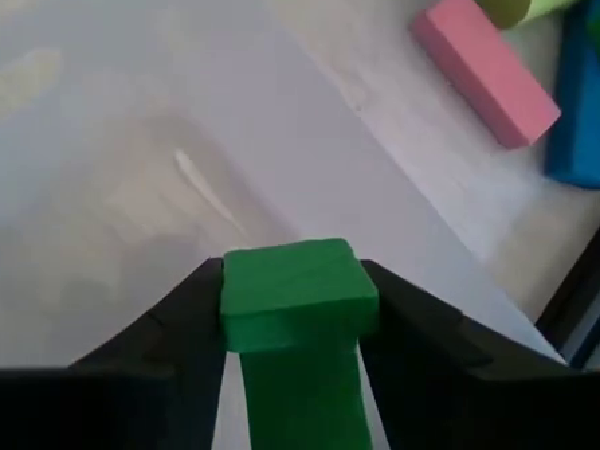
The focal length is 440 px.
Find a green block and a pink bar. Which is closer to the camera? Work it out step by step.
Green block: pixel (297, 300), depth: about 8.0 cm
Pink bar: pixel (481, 65), depth: about 19.2 cm
Comparison: 8.0 < 19.2
Answer: green block
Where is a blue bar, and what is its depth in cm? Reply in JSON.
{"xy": [591, 87], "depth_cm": 20.3}
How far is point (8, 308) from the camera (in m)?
0.158
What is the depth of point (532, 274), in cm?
20.1
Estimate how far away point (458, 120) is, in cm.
20.2
